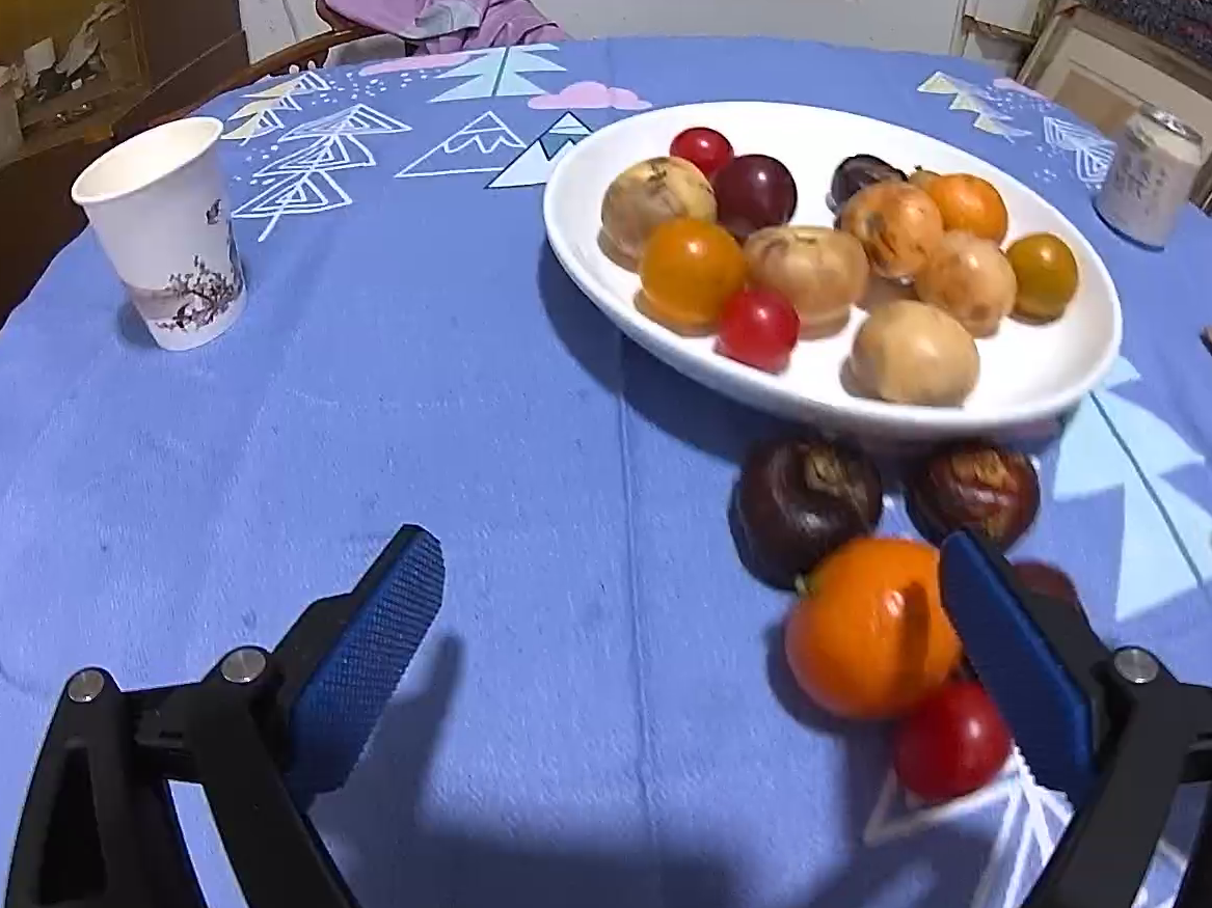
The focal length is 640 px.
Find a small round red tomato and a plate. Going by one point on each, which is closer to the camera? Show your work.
Small round red tomato: at (759, 328), depth ≈ 20.8 cm
Plate: at (1037, 370), depth ≈ 23.4 cm
Comparison: 20.8 < 23.4
Answer: small round red tomato
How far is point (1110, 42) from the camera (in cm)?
109.3
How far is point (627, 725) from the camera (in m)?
0.137
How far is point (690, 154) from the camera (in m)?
0.304
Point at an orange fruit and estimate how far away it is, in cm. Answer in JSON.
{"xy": [868, 637], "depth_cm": 12.3}
